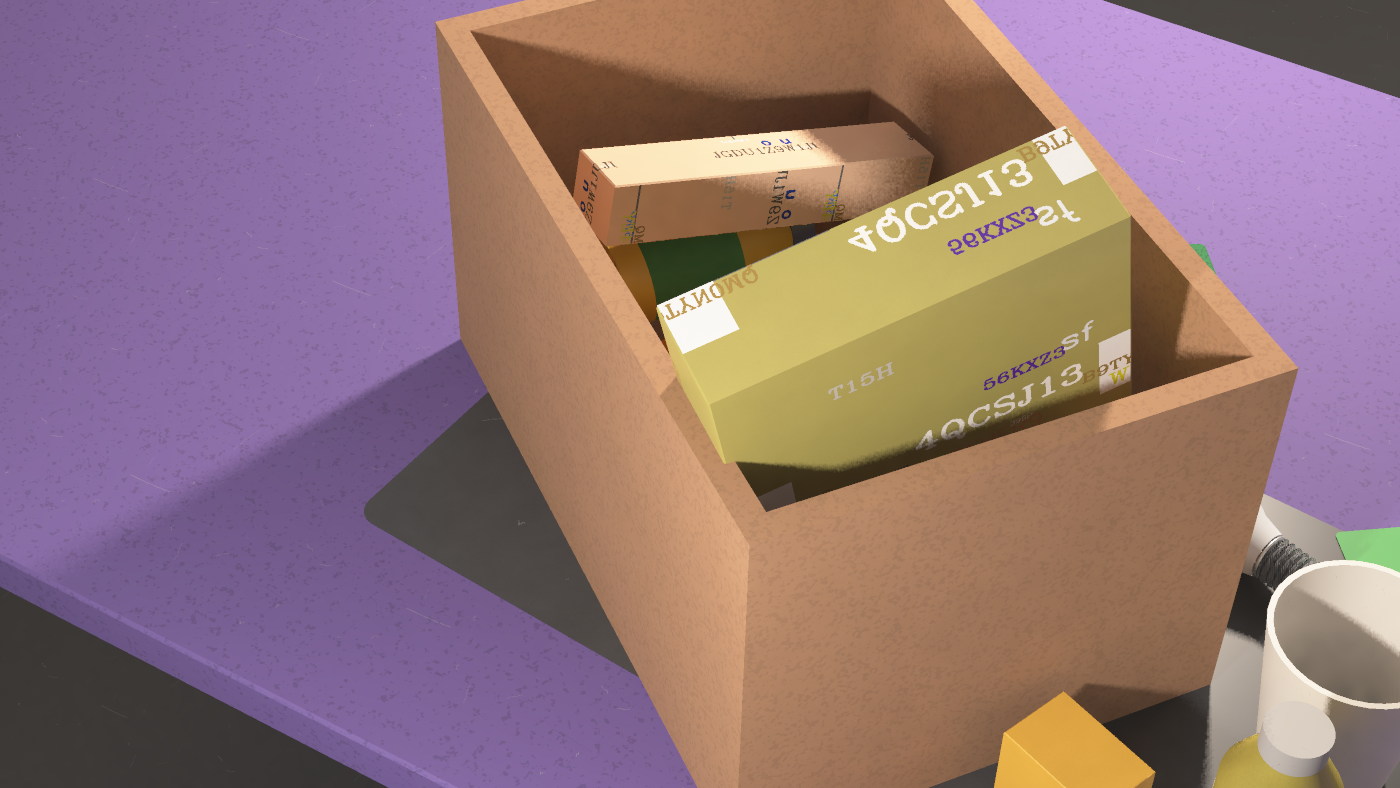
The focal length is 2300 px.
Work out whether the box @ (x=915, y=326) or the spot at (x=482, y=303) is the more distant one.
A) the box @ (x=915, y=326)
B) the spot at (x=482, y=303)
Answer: B
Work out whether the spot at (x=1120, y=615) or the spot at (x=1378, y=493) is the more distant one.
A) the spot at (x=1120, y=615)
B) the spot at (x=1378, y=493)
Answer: B
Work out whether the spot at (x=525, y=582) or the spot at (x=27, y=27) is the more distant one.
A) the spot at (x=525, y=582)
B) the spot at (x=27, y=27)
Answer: B
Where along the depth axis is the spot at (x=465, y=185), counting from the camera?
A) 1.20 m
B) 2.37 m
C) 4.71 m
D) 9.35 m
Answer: A
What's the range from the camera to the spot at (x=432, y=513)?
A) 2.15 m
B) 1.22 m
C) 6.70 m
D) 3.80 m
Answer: B
